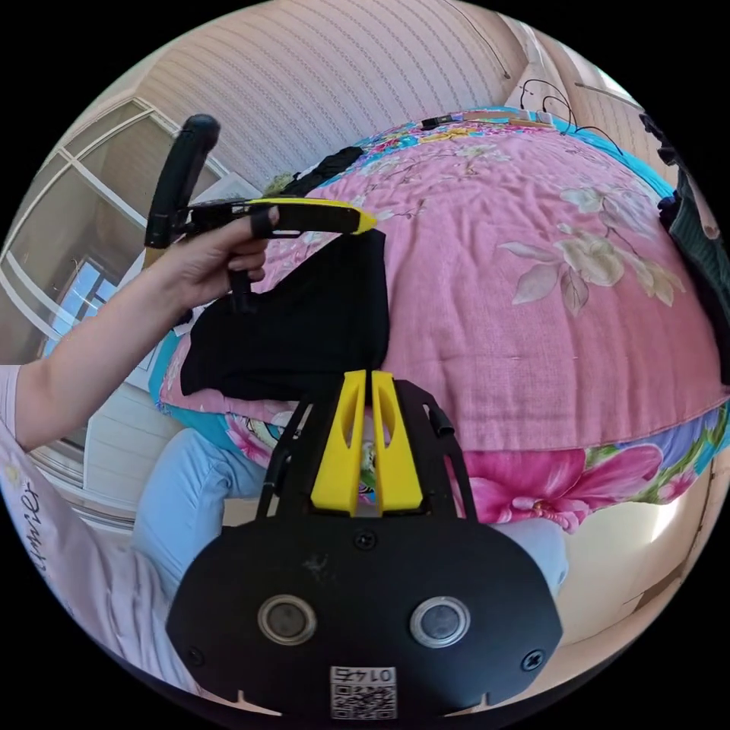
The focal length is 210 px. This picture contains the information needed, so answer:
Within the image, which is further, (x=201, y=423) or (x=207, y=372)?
(x=201, y=423)

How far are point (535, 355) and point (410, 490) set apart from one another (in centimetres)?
14.5

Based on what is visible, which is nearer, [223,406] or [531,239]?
[531,239]

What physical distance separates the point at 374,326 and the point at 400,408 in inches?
5.25

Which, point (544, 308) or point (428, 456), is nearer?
point (428, 456)

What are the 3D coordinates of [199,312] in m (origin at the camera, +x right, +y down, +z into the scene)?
(-0.620, -0.224, 0.631)

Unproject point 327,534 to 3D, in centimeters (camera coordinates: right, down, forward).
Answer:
(-1.0, 4.1, 4.5)

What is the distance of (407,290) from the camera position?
8.39 inches

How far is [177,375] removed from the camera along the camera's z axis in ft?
1.87

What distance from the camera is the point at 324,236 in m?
0.39

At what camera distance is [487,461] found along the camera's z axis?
138 mm

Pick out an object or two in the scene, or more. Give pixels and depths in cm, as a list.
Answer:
- pants [304,327]: 26.1 cm
- bed [532,320]: 13.9 cm

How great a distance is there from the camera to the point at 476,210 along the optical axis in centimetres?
21.4

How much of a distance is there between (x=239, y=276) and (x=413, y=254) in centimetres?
19.7

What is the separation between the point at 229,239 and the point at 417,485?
22.5 centimetres

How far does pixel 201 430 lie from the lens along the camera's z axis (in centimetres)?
45.1

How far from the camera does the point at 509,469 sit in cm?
13.1

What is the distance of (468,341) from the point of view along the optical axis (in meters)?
0.16
